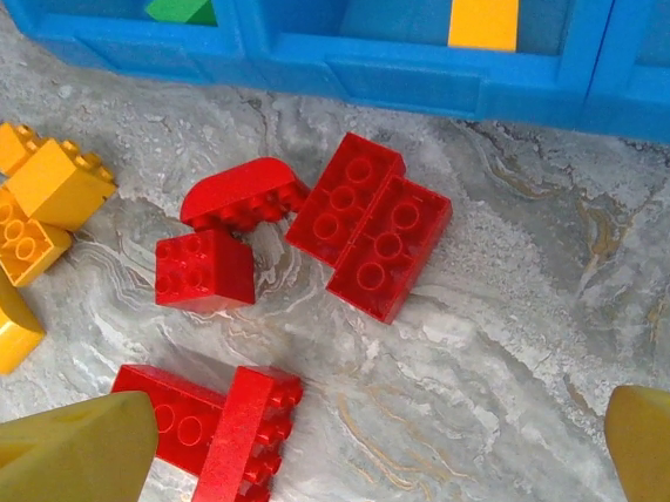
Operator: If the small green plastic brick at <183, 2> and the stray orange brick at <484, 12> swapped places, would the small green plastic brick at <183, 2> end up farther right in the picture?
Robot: yes
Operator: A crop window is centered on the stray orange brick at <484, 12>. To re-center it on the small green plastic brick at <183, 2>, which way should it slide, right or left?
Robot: left
